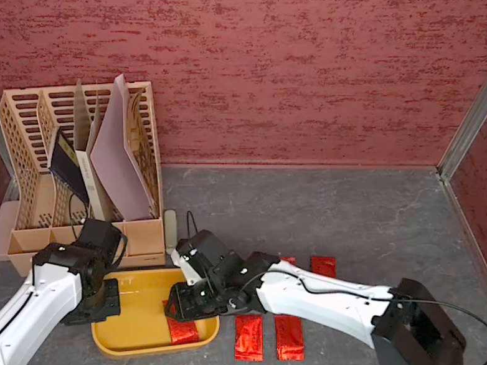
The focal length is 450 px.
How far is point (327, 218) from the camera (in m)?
1.132
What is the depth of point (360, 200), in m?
1.170
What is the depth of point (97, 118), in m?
0.905
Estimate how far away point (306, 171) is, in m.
1.228
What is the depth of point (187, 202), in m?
1.158
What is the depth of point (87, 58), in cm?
101.7
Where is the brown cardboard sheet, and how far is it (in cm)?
(80, 103), 101.9 cm
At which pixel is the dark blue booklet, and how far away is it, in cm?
(63, 165), 99.9 cm
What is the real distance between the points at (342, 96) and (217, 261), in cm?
61.3
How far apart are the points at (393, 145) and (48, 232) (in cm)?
90.9
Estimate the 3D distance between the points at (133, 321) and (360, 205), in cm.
63.8
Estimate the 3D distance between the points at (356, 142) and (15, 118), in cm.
86.1
